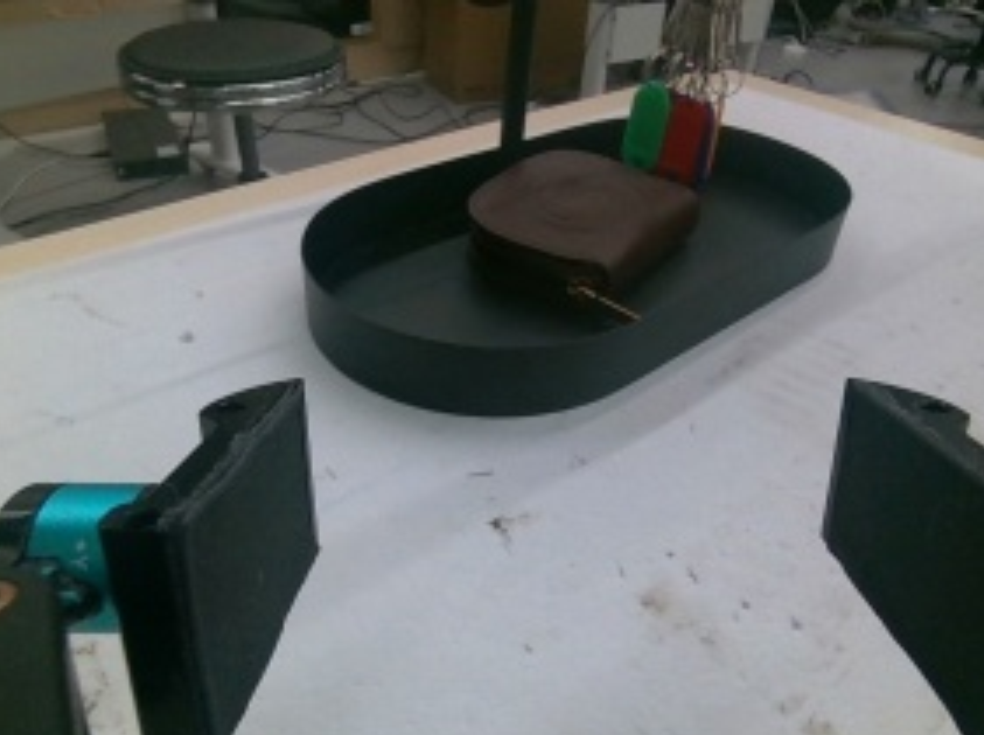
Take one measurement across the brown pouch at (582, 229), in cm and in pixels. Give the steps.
Real size ≈ 9.5 cm
Edges: (470, 201), (670, 251)
Size in the image = √((670 - 470)² + (251 - 201)²) = 206 px
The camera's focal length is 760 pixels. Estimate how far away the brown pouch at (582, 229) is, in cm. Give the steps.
Depth = focal length × real size / size in the image = 760 × 9.5 / 206 = 35.0 cm
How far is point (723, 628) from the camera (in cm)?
20.7
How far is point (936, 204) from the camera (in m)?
0.451
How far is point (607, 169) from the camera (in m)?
0.382
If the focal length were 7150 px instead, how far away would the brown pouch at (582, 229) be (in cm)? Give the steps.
Depth = focal length × real size / size in the image = 7150 × 9.5 / 206 = 329.7 cm
